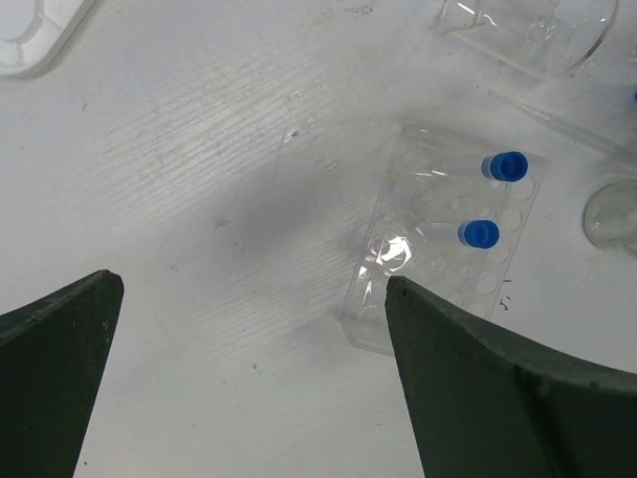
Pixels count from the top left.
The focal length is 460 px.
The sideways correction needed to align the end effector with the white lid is 15 cm to the left.
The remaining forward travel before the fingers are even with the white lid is 18 cm.
